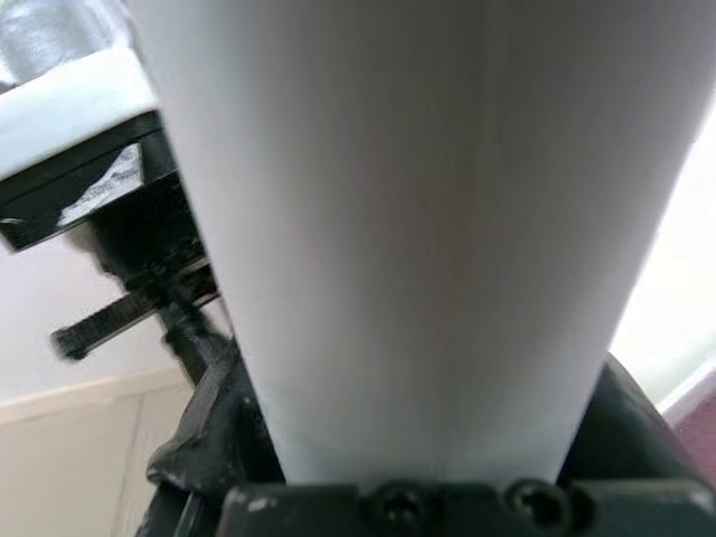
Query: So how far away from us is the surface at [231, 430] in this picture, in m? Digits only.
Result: 0.068
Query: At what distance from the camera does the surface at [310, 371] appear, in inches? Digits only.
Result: 2.6
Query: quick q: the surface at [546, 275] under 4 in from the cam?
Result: Yep
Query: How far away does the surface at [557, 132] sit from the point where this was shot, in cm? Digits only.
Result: 4.7
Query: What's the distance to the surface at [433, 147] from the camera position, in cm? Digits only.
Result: 4.7
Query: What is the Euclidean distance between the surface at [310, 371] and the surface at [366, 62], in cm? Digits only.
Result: 4.3
